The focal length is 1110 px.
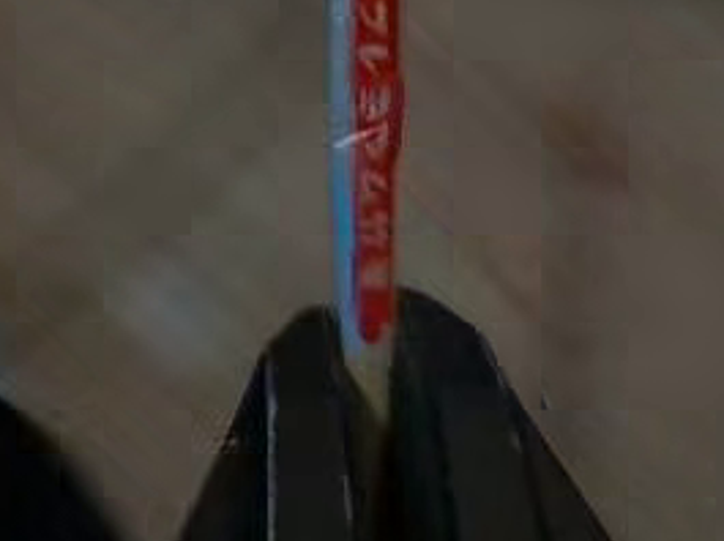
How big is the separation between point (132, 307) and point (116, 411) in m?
0.024

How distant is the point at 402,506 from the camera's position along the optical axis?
84 millimetres

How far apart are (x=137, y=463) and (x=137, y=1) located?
0.149 m

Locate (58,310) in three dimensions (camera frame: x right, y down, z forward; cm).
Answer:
(-6.3, 0.8, 22.7)

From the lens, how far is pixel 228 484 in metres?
0.083

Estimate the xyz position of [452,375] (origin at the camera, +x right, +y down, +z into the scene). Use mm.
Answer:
(7, 8, 88)

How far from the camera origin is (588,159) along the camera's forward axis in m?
0.201

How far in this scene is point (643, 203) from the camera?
0.624 feet

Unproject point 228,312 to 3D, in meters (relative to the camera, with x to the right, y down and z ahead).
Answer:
(-0.025, 0.008, 0.209)

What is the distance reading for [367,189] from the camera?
0.295 ft

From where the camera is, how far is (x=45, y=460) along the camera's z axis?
0.675 feet

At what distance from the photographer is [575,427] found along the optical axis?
0.562ft

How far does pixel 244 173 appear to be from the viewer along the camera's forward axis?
0.232 meters

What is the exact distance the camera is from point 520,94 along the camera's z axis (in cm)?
21.8
